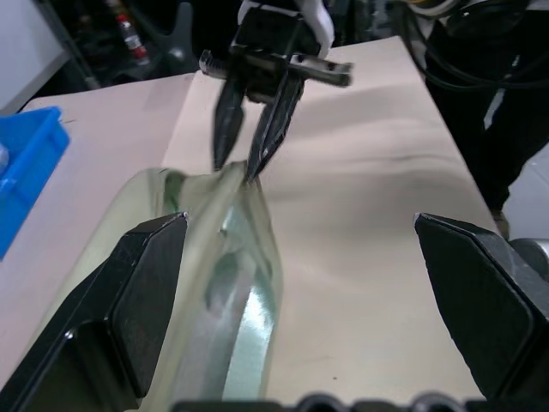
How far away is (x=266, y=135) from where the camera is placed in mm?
202

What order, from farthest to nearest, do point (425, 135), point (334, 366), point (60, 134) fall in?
point (60, 134) → point (425, 135) → point (334, 366)

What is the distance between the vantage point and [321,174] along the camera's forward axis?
396 millimetres

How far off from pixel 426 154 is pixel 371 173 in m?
0.07

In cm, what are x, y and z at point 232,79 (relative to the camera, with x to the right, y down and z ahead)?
(-2.8, -8.5, 22.4)

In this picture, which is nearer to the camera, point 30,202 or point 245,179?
point 245,179

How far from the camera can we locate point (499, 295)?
0.07 metres

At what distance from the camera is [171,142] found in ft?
1.68

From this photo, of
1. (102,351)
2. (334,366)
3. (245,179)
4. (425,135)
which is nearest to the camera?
(102,351)

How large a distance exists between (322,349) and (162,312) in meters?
0.22

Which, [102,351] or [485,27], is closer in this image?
[102,351]

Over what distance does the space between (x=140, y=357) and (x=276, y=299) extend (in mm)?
241

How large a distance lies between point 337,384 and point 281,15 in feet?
0.86

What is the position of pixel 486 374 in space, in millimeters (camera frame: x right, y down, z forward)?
(44, 35, 69)

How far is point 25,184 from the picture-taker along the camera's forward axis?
1.535 ft

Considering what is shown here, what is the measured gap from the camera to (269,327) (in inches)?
9.72

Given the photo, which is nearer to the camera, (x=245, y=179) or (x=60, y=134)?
(x=245, y=179)

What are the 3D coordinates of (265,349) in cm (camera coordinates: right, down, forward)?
(-0.7, 10.1, 24.0)

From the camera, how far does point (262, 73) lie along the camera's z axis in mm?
218

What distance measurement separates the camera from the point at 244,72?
22.2 centimetres

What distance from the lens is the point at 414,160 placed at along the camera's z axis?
1.266ft

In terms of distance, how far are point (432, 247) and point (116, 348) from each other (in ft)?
0.27

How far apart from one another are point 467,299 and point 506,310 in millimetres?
12
